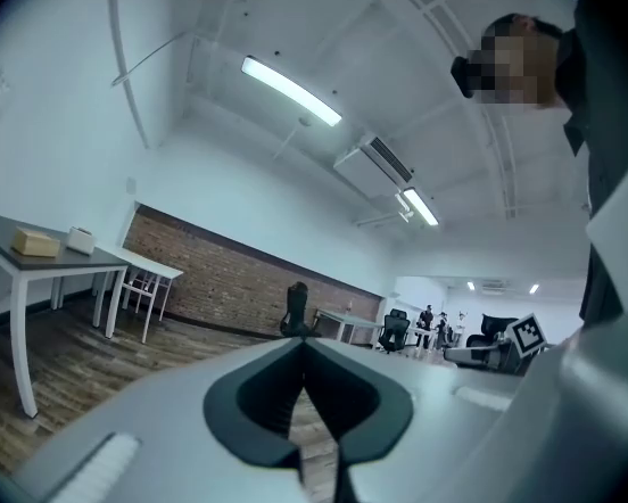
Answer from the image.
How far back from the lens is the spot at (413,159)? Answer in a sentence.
I'd estimate 2.18m.

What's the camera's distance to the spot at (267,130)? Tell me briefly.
About 2.06m.

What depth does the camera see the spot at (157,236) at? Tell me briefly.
1.68m, roughly.

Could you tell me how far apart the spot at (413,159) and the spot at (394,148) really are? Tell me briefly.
roughly 0.34m

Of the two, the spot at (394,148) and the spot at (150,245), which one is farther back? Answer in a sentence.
The spot at (394,148), it's more distant.

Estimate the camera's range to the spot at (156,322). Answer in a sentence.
The camera is 1.46m from the spot at (156,322).

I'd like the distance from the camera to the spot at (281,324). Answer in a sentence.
The depth is 2.17m.

